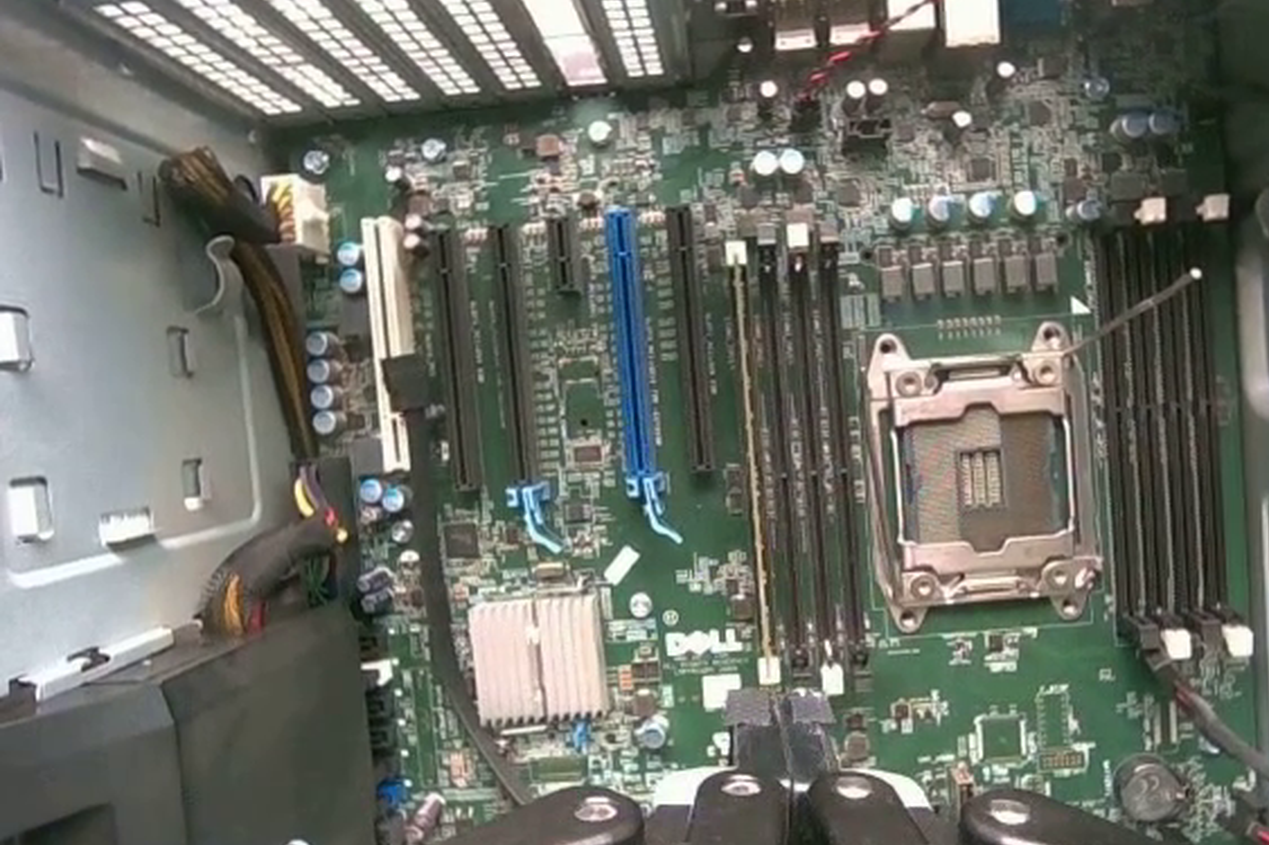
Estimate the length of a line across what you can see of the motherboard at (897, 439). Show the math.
Actual span ≈ 30.9 cm
Edges: (356, 481), (1235, 414)
Span in the image = √((1235 - 356)² + (481 - 414)²) = 882 px
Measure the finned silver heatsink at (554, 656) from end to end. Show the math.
Actual span ≈ 4.5 cm
Edges: (475, 665), (603, 652)
Span in the image = √((603 - 475)² + (665 - 652)²) = 129 px
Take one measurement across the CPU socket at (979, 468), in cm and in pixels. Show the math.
Actual span ≈ 8.4 cm
Edges: (972, 357), (989, 600)
Span in the image = √((989 - 972)² + (600 - 357)²) = 244 px
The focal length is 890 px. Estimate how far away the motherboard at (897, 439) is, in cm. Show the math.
Distance from the camera = focal length · actual span / span in the image = 890 · 30.9 / 882 = 31.2 cm
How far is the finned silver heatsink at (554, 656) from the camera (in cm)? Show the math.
Distance from the camera = focal length · actual span / span in the image = 890 · 4.5 / 129 = 31.0 cm
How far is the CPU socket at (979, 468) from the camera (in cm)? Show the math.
Distance from the camera = focal length · actual span / span in the image = 890 · 8.4 / 244 = 30.6 cm
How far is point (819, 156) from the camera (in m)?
0.308
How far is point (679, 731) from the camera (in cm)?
31.6
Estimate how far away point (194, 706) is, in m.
0.210
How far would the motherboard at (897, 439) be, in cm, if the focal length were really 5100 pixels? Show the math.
Distance from the camera = focal length · actual span / span in the image = 5100 · 30.9 / 882 = 178.7 cm
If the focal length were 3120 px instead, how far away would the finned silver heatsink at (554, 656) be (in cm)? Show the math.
Distance from the camera = focal length · actual span / span in the image = 3120 · 4.5 / 129 = 108.8 cm
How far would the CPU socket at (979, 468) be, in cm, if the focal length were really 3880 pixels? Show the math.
Distance from the camera = focal length · actual span / span in the image = 3880 · 8.4 / 244 = 133.6 cm
